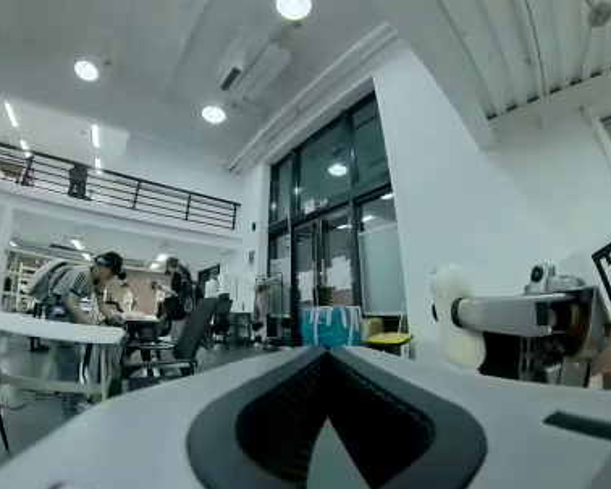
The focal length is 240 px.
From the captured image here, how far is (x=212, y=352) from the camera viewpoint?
4.591 meters

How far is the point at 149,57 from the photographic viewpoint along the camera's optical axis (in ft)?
13.477

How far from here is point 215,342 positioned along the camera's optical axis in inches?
213.82

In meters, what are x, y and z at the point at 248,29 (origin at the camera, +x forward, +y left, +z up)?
(3.477, 1.129, 3.837)

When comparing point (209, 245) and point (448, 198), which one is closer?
point (448, 198)

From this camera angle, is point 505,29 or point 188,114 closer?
point 505,29

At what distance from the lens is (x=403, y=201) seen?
2.908 meters

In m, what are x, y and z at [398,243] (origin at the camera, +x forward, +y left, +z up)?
(3.327, -1.324, 0.003)

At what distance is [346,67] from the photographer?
150.80 inches

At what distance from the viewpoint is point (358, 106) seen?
4.323 meters

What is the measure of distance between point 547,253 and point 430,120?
6.866 ft

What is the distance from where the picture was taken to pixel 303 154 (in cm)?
553.3

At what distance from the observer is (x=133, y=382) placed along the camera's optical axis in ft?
3.897

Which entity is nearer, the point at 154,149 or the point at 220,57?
the point at 220,57

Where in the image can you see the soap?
(461, 348)

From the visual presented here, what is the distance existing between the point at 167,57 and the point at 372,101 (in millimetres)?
4599

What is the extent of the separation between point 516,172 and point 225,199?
6470 mm

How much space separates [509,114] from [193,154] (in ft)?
22.748
